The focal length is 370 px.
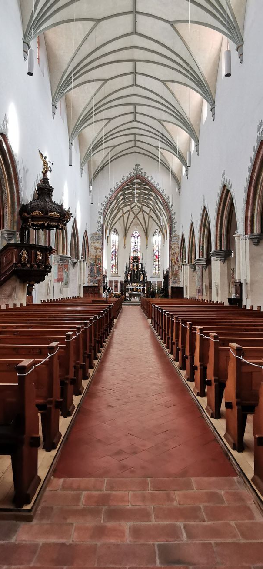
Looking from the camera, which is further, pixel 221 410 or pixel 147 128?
pixel 147 128

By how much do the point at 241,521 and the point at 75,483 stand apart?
1.11m

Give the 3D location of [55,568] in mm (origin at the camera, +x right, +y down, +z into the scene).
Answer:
(-373, 1401, 1870)

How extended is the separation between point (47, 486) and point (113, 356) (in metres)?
4.76

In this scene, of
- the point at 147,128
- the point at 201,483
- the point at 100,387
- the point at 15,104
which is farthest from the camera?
the point at 147,128

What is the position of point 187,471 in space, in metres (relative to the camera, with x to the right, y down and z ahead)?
(0.41, 1.39, 2.80)

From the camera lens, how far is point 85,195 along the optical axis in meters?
26.5

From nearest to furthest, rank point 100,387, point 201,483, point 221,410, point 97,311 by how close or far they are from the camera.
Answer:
point 201,483 → point 221,410 → point 100,387 → point 97,311

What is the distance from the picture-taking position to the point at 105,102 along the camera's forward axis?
21.1 m

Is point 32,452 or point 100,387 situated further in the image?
point 100,387

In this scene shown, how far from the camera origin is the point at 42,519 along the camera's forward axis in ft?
7.34

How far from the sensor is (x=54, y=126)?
16.4 meters

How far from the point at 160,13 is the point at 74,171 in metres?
9.69

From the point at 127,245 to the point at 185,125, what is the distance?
90.6 feet

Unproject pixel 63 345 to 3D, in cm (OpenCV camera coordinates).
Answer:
(-71, 63, 390)

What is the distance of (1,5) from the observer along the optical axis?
32.1 feet

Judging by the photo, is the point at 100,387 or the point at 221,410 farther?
the point at 100,387

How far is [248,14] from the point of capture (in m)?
11.3

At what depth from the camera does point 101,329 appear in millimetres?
8662

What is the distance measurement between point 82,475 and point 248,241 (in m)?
10.5

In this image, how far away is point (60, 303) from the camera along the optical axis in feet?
41.1

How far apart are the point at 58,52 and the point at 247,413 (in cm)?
1630

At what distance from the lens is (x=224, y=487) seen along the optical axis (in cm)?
258
